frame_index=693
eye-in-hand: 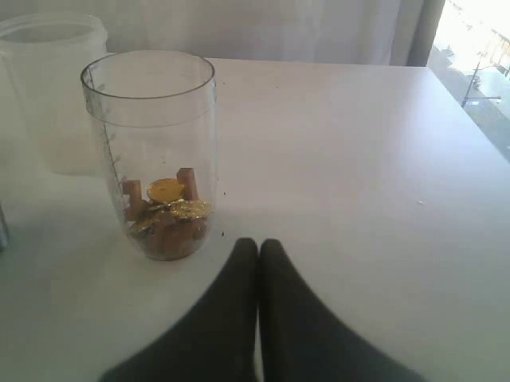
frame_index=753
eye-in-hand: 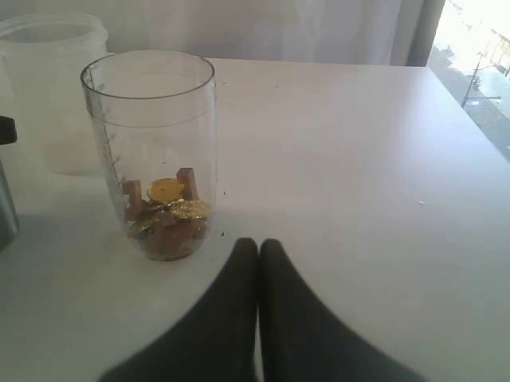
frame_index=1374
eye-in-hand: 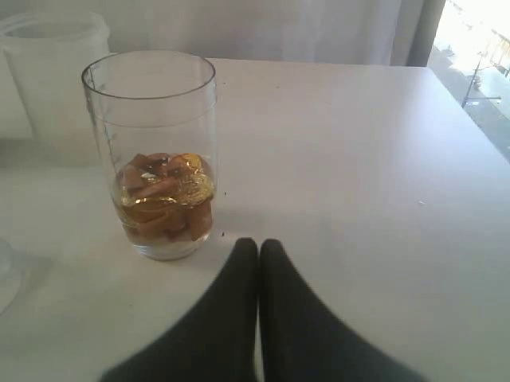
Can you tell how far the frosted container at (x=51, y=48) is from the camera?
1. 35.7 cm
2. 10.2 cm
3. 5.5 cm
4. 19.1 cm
1.
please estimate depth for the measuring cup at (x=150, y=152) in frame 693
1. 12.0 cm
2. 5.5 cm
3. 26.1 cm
3.
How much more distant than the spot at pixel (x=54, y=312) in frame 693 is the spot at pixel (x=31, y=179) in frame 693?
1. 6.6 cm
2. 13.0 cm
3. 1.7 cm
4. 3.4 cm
2.
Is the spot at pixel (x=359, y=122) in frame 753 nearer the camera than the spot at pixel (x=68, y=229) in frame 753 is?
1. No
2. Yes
1.
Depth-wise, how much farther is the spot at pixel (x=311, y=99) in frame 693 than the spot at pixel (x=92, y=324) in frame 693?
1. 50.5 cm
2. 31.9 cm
2.
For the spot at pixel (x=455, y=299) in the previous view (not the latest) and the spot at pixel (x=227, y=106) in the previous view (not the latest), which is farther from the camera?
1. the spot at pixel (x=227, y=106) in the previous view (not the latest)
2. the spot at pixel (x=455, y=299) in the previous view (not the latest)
1.
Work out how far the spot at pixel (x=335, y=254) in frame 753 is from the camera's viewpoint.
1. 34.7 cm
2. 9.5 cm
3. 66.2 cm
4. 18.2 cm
1.
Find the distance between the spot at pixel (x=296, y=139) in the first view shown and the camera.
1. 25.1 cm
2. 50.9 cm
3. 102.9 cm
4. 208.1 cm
2.
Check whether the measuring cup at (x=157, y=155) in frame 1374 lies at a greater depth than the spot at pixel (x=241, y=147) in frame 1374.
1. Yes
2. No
2.
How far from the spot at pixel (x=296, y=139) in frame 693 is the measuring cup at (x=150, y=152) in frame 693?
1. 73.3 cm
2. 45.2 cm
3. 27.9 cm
3.
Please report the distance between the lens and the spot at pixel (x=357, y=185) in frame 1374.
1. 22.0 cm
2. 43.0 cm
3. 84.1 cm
2.
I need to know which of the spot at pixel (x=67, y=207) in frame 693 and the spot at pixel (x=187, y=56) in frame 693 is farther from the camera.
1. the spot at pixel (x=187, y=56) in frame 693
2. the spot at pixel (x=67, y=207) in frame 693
2.
